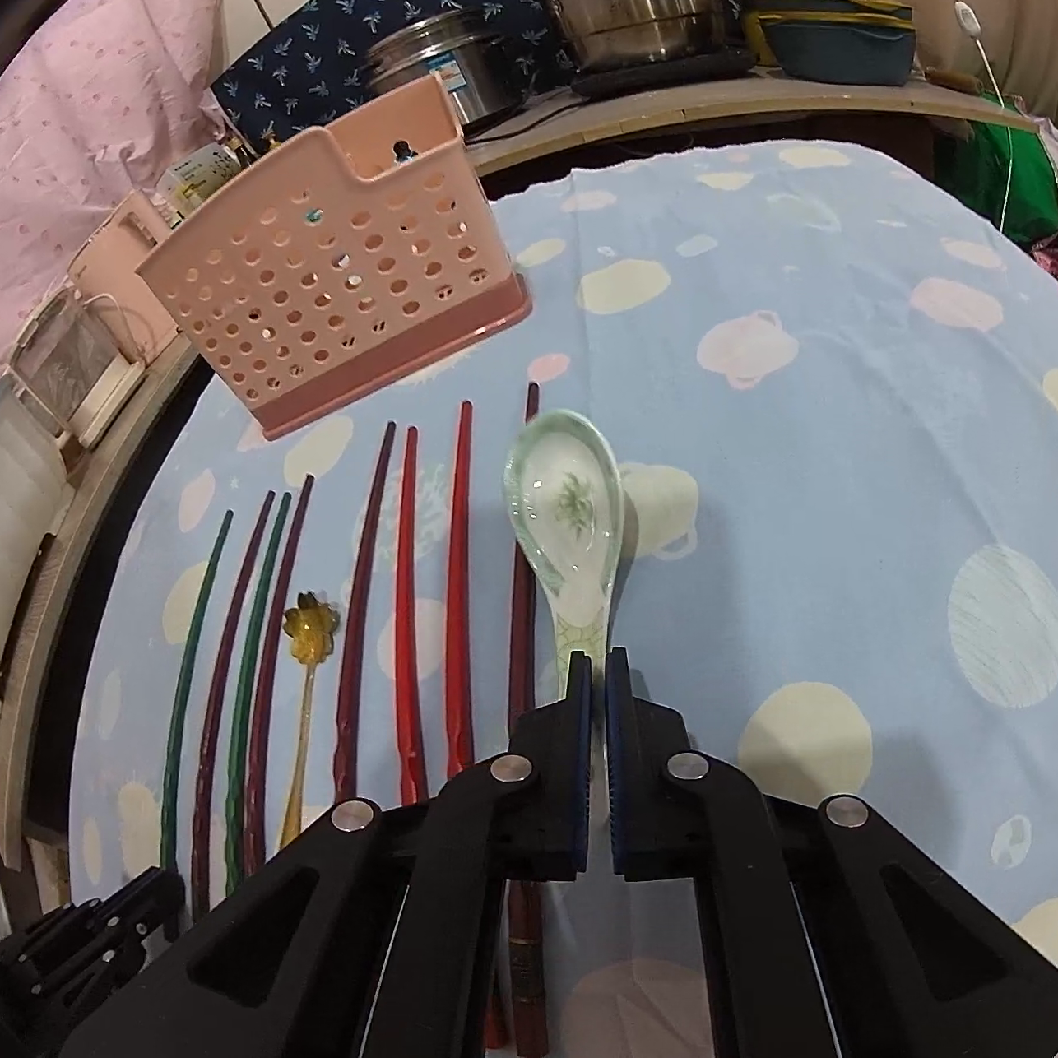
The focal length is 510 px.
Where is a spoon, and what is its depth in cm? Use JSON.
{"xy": [562, 473], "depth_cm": 15.0}
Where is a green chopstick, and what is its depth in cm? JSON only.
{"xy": [210, 573], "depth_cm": 21.8}
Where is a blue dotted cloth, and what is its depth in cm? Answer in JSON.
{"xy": [936, 573], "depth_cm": 12.1}
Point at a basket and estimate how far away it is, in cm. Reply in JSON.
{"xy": [338, 268], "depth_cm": 19.7}
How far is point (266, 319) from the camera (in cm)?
20.4
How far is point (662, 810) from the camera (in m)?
0.071
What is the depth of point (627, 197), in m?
0.311
